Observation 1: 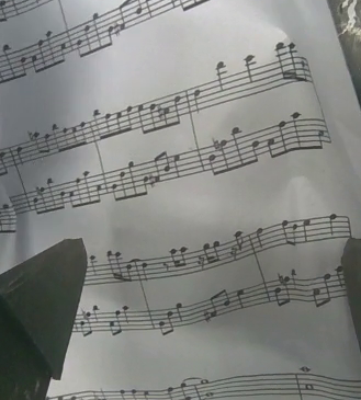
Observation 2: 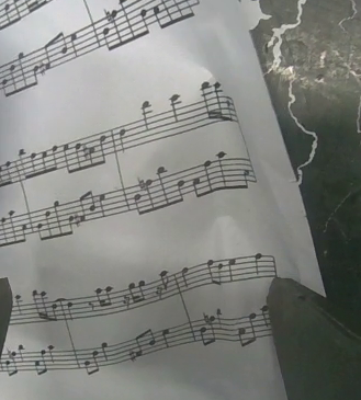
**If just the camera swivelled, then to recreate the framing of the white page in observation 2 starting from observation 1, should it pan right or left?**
Right

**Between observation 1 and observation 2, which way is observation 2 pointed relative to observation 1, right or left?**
Right

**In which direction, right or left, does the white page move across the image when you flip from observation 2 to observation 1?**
Right

